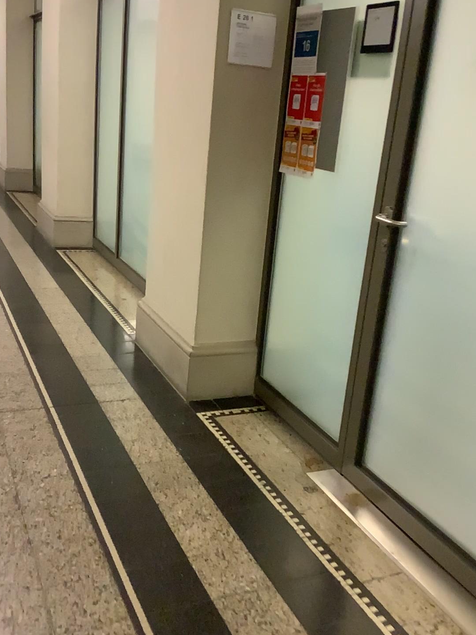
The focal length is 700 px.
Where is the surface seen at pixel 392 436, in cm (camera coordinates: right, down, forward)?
(56, 43, 252)

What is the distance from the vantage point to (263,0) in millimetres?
2926

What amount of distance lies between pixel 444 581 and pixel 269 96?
208 centimetres

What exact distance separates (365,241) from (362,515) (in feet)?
3.22

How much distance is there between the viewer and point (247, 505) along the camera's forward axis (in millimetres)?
2491

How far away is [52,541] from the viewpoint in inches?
86.3

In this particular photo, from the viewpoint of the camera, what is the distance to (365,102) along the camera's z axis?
101 inches

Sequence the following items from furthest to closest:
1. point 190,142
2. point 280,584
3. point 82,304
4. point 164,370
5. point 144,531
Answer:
point 82,304 > point 164,370 > point 190,142 > point 144,531 > point 280,584

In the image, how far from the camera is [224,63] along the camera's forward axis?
299 centimetres

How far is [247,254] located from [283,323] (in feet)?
1.21

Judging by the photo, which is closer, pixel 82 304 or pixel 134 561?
pixel 134 561

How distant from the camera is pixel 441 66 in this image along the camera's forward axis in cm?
220

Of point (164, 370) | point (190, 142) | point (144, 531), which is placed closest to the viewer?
point (144, 531)

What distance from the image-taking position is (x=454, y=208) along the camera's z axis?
7.12 feet

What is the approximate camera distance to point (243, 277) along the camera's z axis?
3.31m

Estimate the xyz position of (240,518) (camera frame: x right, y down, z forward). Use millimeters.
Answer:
(8, 692, 2408)

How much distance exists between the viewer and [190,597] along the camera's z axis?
6.55 ft

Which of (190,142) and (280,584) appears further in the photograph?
(190,142)

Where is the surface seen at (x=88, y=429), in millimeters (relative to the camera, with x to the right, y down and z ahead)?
(-624, 468, 2931)

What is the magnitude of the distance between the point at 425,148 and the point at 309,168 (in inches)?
29.1

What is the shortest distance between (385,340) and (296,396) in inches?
27.7

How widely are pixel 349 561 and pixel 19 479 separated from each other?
1197mm
